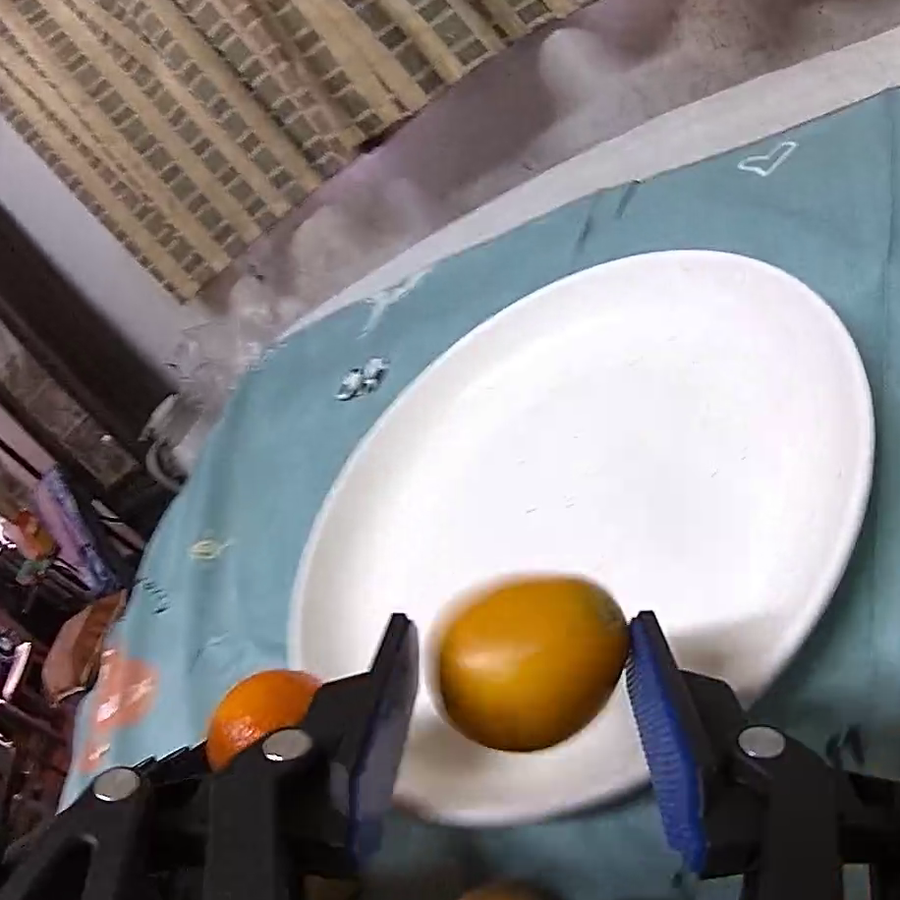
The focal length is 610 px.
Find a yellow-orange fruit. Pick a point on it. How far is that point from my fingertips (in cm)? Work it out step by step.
Where the fingertips would meet: pixel (531, 642), depth ≈ 12.9 cm
Yellow-orange fruit: pixel (531, 661), depth ≈ 10.3 cm
Ahead = object depth - fingertip depth = 10.3 - 12.9 = -2.6 cm
Right of the fingertips ≈ 0.0 cm
Down from the fingertips ≈ -0.4 cm
Total distance = √(ahead² + right² + down²) = √((-2.6)² + 0.0² + (-0.4)²) = 2.6 cm
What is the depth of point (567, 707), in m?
0.102
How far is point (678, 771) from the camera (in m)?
0.074
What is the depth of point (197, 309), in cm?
128.7
